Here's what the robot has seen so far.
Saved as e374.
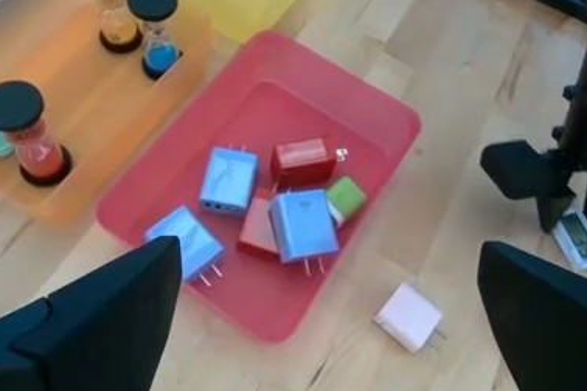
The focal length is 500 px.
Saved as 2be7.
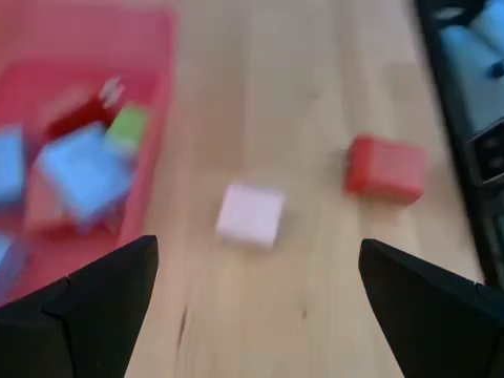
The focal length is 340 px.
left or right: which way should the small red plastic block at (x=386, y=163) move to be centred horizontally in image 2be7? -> Left.
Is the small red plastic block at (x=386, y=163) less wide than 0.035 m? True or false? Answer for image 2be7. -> False.
